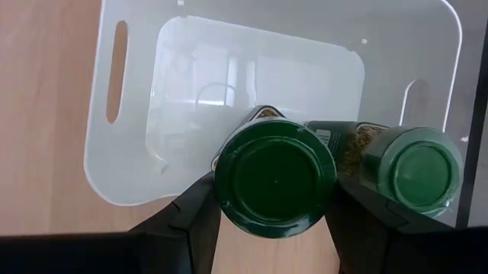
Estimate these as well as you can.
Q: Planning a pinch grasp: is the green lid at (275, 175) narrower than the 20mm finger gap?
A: No
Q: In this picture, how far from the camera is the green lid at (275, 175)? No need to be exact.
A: 87mm
